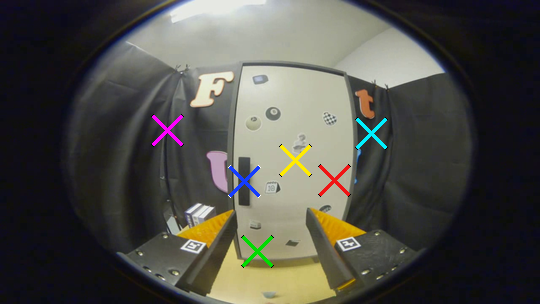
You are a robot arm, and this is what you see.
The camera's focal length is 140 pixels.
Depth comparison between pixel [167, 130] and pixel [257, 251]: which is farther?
Pixel [167, 130].
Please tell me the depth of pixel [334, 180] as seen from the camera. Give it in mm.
Roughly 368 millimetres from the viewpoint.
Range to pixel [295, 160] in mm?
357 millimetres.
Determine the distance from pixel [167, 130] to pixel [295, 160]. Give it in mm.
Straight line: 993 millimetres.
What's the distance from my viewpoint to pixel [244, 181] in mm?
Depth: 333 millimetres.
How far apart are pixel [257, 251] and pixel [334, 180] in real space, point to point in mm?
approx 370 millimetres
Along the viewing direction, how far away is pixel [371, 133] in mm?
Approximately 838 millimetres.
